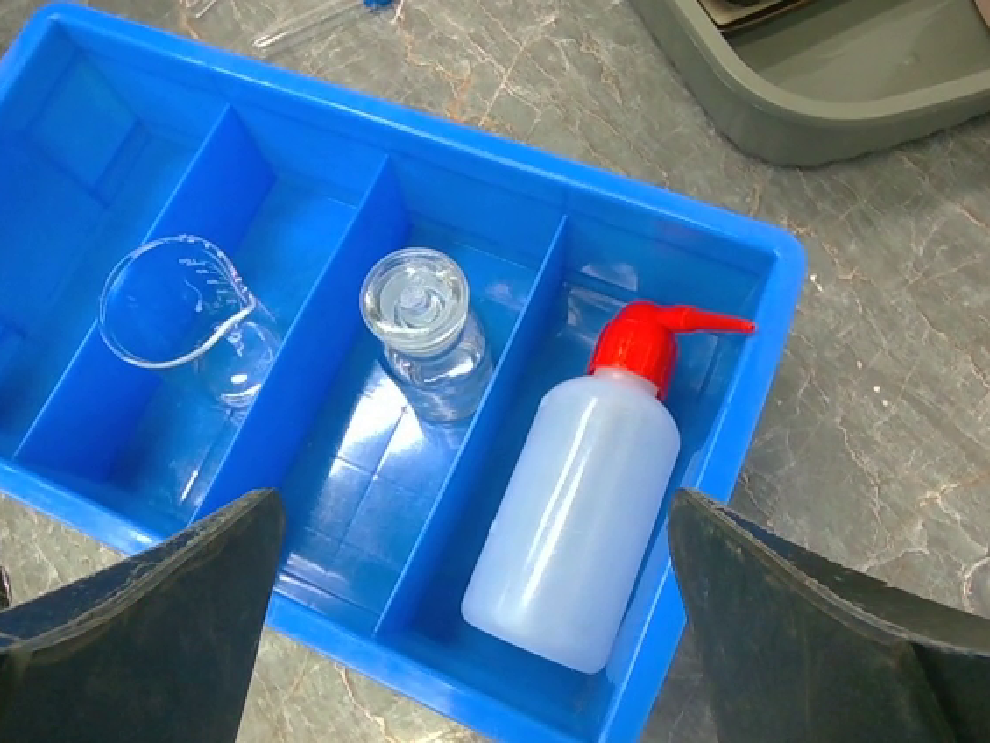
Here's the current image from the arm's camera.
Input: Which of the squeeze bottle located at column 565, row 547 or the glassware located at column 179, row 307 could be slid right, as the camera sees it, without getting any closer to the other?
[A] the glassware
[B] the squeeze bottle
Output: B
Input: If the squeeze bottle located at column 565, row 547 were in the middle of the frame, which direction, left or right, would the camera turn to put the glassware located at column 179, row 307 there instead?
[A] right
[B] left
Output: B
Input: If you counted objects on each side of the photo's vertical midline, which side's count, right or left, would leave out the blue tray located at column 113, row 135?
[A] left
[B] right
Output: B
